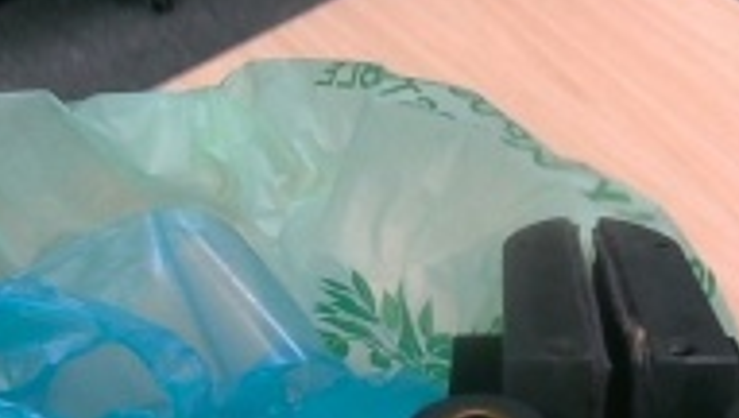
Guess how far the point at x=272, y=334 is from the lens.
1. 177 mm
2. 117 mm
1. 177 mm
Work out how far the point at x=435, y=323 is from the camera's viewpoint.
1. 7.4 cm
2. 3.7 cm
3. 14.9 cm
3. 14.9 cm
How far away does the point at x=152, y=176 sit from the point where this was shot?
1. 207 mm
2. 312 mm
1. 207 mm
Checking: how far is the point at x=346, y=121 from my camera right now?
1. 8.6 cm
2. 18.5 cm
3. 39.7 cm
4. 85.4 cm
2. 18.5 cm
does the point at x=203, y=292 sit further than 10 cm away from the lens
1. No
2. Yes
2. Yes
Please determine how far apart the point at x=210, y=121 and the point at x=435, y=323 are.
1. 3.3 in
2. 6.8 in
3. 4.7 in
1. 3.3 in
